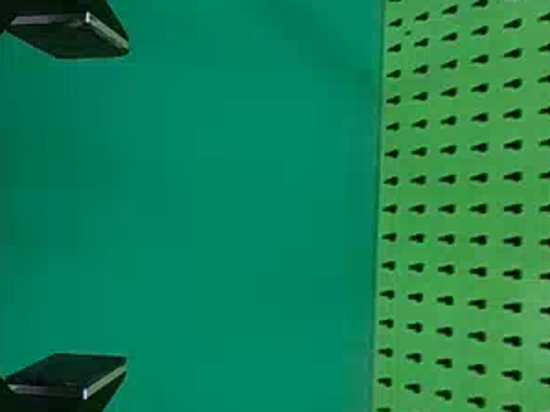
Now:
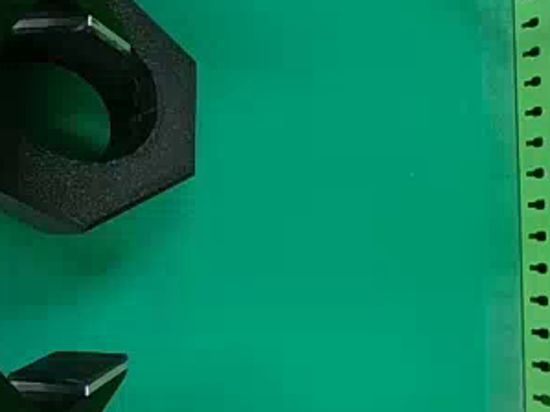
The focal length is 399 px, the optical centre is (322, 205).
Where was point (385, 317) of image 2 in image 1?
[227, 347]
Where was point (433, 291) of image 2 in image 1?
[281, 320]
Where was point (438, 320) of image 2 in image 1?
[285, 347]
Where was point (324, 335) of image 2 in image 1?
[158, 370]
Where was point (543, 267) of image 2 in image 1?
[391, 294]
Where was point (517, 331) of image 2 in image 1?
[367, 351]
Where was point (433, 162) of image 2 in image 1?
[287, 200]
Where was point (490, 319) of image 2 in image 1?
[340, 341]
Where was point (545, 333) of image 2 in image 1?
[390, 353]
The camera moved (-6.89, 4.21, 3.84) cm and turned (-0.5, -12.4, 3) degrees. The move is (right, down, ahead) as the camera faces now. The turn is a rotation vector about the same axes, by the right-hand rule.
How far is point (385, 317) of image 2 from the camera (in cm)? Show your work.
Match in image 1: (227, 347)
Lens distortion: small
Without the rotation = (227, 347) rotated by (0.5, 12.4, -3) degrees = (322, 342)
Parallax in x = 322 - 385 = -63 px
Pixels from centre = 322 - 322 = 0 px
Depth = (focal length * move right - pixels from centre * move ahead) / parallax = (399 * (-6.89) - 0 * 3.84) / (-63) = (-2749.11 - 0) / (-63) = -2749.11 / (-63) = 43.6 cm
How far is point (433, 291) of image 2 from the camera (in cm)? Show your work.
Match in image 1: (281, 320)
Lens distortion: small
Without the rotation = (281, 320) rotated by (0.5, 12.4, -3) degrees = (374, 316)
Parallax in x = 374 - 433 = -59 px
Pixels from centre = 374 - 322 = 52 px
Depth = (focal length * move right - pixels from centre * move ahead) / parallax = (399 * (-6.89) - 52 * 3.84) / (-59) = (-2749.11 - 199.68) / (-59) = -2948.79 / (-59) = 50.0 cm
